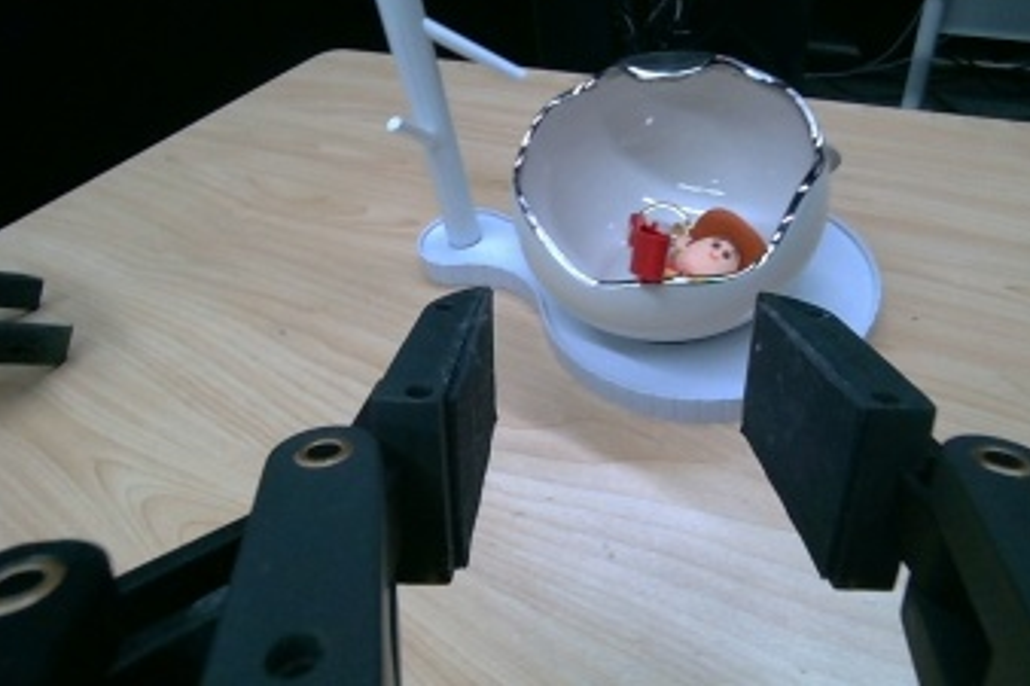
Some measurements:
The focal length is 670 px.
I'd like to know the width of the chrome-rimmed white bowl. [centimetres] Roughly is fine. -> 13
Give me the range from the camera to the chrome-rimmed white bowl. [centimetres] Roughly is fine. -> 33
